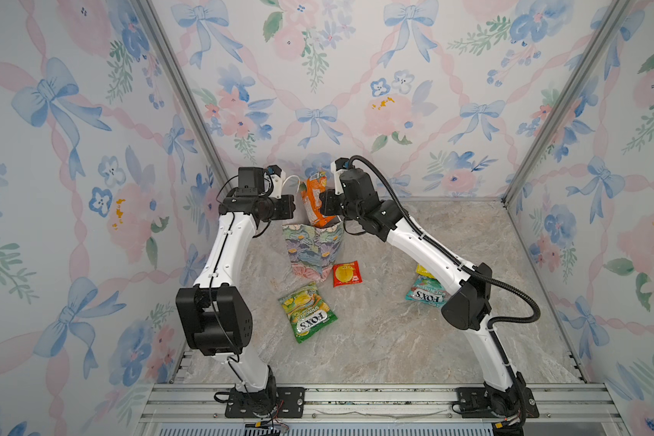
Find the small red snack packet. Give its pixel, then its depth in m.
(345, 274), 0.989 m
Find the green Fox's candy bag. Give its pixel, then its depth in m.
(309, 314), 0.882 m
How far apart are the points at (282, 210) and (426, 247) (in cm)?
39.8
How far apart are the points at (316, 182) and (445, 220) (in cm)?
59.1
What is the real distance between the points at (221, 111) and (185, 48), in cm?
19.2
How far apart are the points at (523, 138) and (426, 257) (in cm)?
76.7
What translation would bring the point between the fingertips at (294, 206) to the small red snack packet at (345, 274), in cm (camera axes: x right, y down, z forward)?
15.3, 22.4, 11.5
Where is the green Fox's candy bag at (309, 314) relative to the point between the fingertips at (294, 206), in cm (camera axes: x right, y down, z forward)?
4.4, 32.9, 0.9
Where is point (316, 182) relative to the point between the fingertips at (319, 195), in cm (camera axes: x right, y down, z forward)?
-1.0, -3.8, 0.3
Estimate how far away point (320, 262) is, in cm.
91.4
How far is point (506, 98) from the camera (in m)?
0.94
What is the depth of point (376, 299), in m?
0.95
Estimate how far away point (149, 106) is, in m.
0.77
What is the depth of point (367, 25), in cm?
79.1
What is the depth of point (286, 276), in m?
1.00
